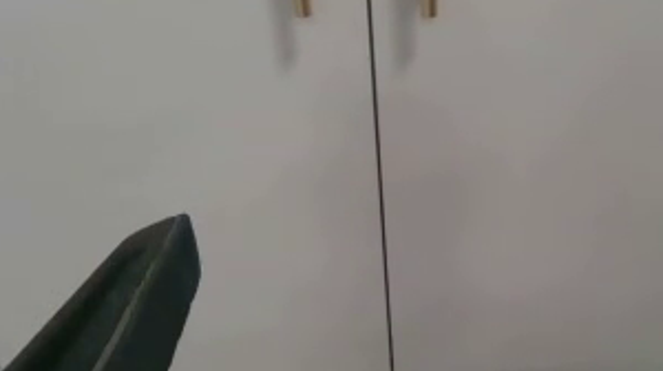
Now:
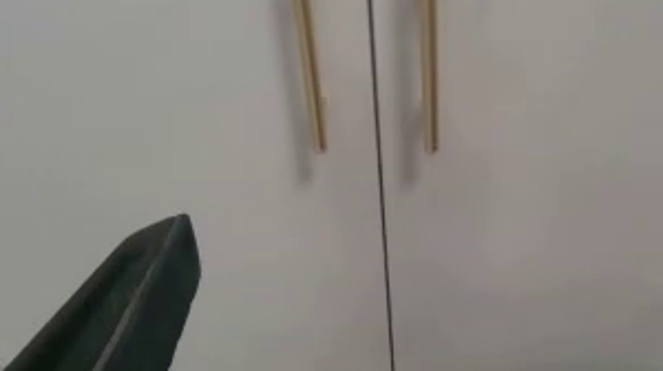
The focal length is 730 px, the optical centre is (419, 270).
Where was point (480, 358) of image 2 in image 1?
[483, 282]
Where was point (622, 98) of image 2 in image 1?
out of view
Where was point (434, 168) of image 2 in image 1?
[430, 37]
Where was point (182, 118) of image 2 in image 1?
out of view
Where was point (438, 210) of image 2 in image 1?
[437, 100]
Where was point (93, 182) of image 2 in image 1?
[50, 63]
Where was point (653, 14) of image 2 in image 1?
out of view
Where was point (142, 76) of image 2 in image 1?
out of view
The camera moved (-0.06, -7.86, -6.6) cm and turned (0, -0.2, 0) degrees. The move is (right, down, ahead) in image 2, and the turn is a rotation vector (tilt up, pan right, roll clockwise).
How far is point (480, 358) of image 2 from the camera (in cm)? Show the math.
In image 1: (483, 282)
Lens distortion: small
With the camera's turn undone = (483, 282) rotated by (0, 0.2, 0) degrees = (486, 282)
Shift in y = 282 − 358 = -76 px
Pixels from centre = 282 − 270 = 12 px
Depth = (focal length × move down − pixels from centre × move ahead) / shift = (730 × (-7.86) − 12 × (-6.6)) / (-76) = (-5737.8 − (-79.2)) / (-76) = -5658.6 / (-76) = 74.5 cm
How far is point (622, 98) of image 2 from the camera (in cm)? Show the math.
In image 1: out of view, so can't triangulate
Estimated depth ≈ 54.5 cm
